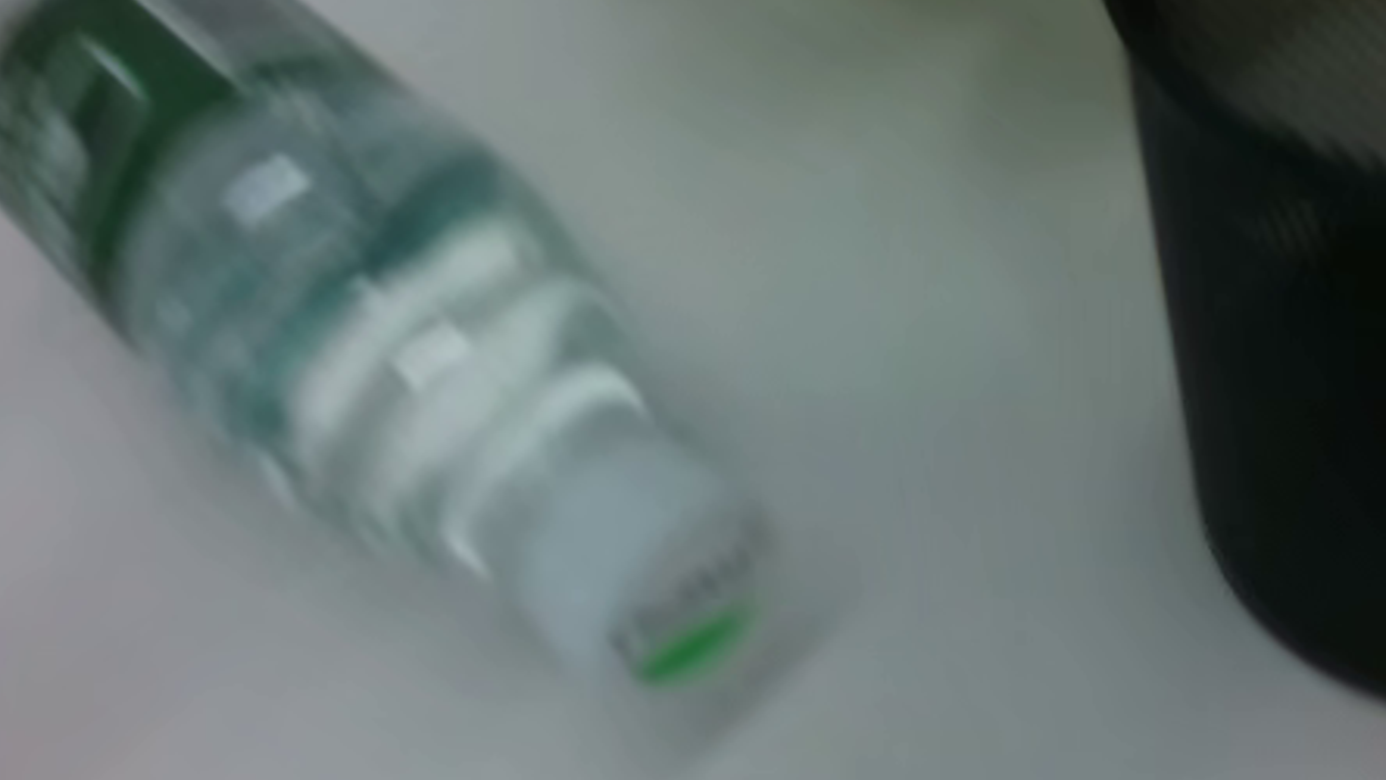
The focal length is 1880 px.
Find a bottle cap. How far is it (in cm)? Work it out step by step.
Position in the image: (638, 553)
Edge pixels: (556, 481), (728, 653)
Apparent size = √((728 − 556)² + (653 − 481)²) = 243 px
Actual size ≈ 3.3 cm
Depth = focal length × actual size ÷ apparent size = 1880 × 3.3 ÷ 243 = 25.5 cm
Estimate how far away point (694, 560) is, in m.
0.245
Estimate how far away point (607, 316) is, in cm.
26.8
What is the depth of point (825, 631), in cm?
27.8
